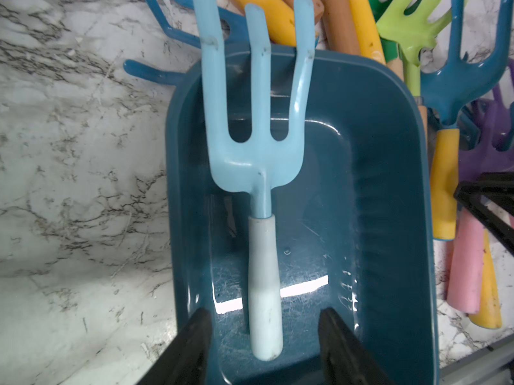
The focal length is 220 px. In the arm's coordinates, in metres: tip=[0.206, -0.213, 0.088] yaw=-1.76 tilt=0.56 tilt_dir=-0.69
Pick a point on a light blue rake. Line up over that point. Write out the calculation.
Light blue rake: pixel (261, 160)
Spot straight below the gripper: (233, 267)
Offset right in the picture ≈ 0.008 m
Offset up in the picture ≈ 0.070 m
Picture right, in the arm's axes = (cos(yaw), sin(yaw)) = (cos(-1.76), sin(-1.76)) = (-0.188, -0.982)
Picture up, in the arm's axes = (-sin(yaw), cos(yaw)) = (0.982, -0.188)
Move = offset right × picture right + offset up × picture up = 0.008 × (-0.188, -0.982) + 0.070 × (0.982, -0.188) = (0.067, -0.021) m
Target = tip + move = (0.206, -0.213) + (0.067, -0.021) = (0.273, -0.234) m
Distance to move = √(0.067² + (-0.021)²) = 0.070 m
Already lined up (within 0.02 m)? 0.070 ≥ 0.02, so no
